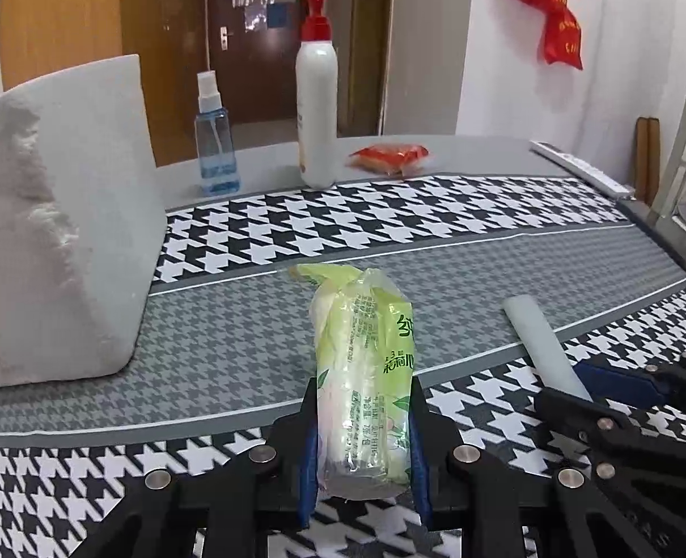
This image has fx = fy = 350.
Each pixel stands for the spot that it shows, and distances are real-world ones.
distance from pixel column 396, row 171 to pixel column 553, row 439? 11.9 inches
From the camera, how far is pixel column 586, row 233? 11.5 inches
how far apart pixel column 244, row 503 and pixel column 274, row 41 152.2 inches
How far from the camera would you say pixel column 613, row 394 is? 5.3 inches
Can you estimate how far pixel column 243, row 469 is from pixel column 613, row 394? 7.0 inches
Report the depth value at pixel column 553, row 439. 5.4 inches
Checking: how far is pixel column 243, row 469 from my camera right now? 2.8 inches
Would you say pixel column 396, row 171 or pixel column 244, row 503 is farther from the camera? pixel column 396, row 171
